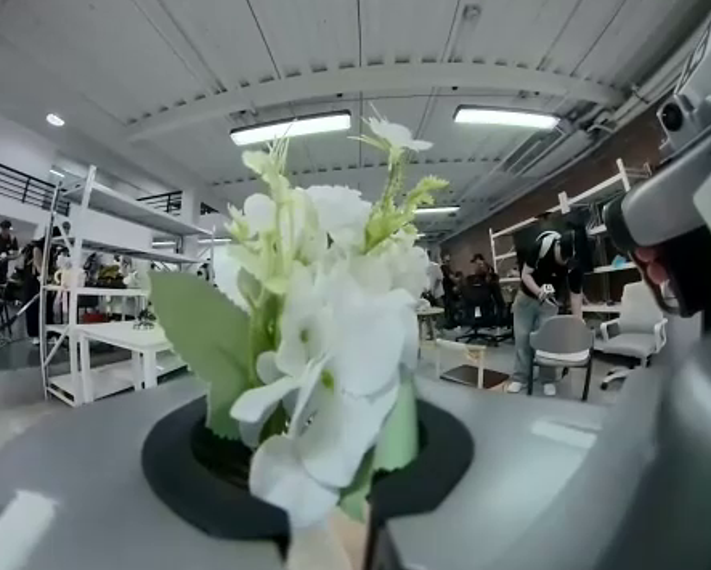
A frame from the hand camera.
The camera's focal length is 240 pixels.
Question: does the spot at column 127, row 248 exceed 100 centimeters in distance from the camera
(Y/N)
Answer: Y

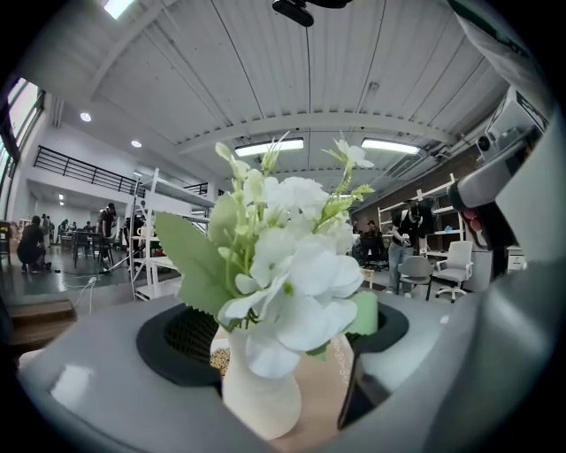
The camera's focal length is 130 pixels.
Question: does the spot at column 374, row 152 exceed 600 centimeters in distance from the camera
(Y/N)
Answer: N

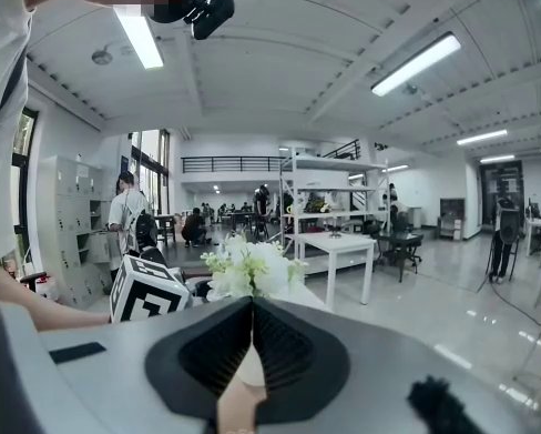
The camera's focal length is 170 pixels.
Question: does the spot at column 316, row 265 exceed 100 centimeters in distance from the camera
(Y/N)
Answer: Y

